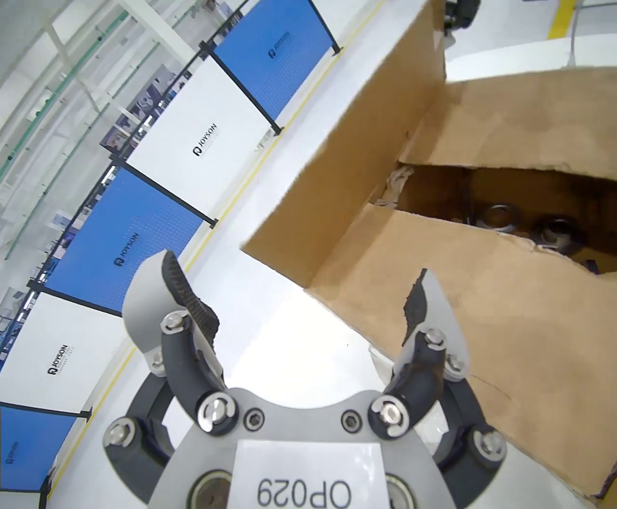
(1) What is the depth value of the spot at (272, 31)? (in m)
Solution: 2.47 metres from the camera.
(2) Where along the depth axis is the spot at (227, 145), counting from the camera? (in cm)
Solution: I'd estimate 262 centimetres.
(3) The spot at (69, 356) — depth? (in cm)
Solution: Maybe 231 centimetres.
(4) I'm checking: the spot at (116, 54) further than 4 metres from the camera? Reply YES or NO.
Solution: YES.
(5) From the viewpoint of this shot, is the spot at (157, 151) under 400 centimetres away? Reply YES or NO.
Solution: YES.
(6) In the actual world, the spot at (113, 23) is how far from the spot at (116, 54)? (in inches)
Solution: Somewhere around 36 inches.
